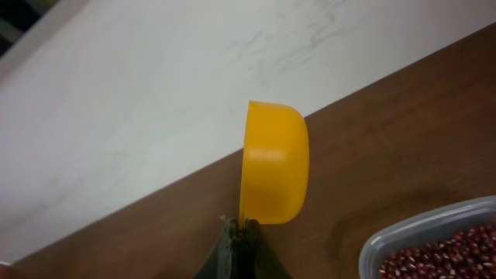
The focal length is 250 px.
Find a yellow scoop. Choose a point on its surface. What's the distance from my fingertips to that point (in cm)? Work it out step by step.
Where the fingertips would meet: pixel (245, 231), depth ≈ 9.5 cm
Yellow scoop: pixel (274, 177), depth ≈ 11.3 cm
Ahead = object depth - fingertip depth = 11.3 - 9.5 = 1.8 cm
Right of the fingertips ≈ 1.3 cm
Down from the fingertips ≈ -1.8 cm
Distance = √(ahead² + right² + down²) = √(1.8² + 1.3² + (-1.8)²) = 2.9 cm
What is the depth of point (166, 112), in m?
0.484
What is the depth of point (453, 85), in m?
0.383
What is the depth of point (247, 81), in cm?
45.3
